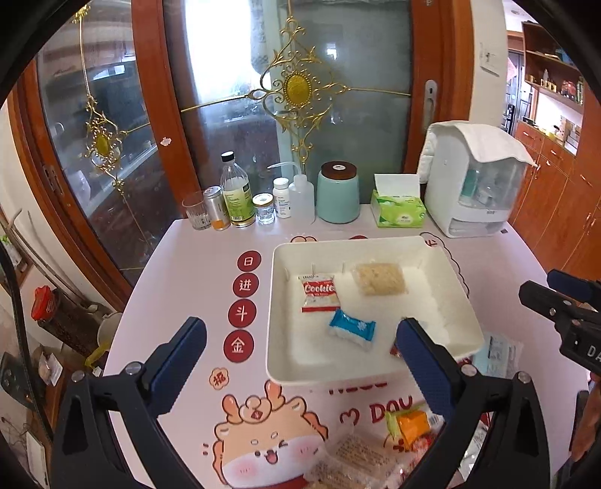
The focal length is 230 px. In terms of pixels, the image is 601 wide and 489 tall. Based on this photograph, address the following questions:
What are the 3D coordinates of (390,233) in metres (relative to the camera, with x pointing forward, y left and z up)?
(0.547, -0.228, 0.053)

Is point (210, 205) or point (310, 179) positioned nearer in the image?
point (210, 205)

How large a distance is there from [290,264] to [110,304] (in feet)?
4.159

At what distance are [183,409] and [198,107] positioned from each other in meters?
0.656

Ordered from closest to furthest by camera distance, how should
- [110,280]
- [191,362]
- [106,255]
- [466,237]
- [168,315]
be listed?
[191,362]
[168,315]
[466,237]
[106,255]
[110,280]

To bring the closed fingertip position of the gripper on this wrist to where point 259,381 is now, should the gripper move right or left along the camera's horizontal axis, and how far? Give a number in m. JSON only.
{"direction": "left", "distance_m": 0.062}

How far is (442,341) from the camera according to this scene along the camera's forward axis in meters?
0.335

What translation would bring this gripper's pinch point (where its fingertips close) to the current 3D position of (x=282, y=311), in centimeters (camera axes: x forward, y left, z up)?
(26.2, 2.8, -6.4)

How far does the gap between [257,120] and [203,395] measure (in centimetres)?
60.2

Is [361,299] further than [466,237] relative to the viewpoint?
No

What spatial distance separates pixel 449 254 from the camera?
480 mm

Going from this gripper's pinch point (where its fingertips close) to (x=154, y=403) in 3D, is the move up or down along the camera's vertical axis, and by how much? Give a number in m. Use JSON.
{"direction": "down", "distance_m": 0.016}

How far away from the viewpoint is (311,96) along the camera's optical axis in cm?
45.9

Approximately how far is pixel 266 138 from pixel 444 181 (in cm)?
46.1

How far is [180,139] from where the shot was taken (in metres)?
0.495

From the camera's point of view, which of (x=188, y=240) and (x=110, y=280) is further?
(x=110, y=280)

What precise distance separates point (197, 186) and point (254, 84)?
323 mm

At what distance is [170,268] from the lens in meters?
0.515

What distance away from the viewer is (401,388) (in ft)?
0.959

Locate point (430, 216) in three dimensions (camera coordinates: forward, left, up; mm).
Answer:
(584, -380, 109)

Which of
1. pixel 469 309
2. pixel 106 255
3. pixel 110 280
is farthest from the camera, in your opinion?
pixel 110 280

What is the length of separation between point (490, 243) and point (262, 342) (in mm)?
649

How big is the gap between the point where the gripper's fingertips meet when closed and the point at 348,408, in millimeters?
256

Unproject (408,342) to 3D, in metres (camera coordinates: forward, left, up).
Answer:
(0.092, -0.050, -0.040)

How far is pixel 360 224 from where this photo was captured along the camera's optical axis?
1.897 feet

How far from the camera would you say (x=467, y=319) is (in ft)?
0.941

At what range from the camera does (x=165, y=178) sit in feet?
2.026
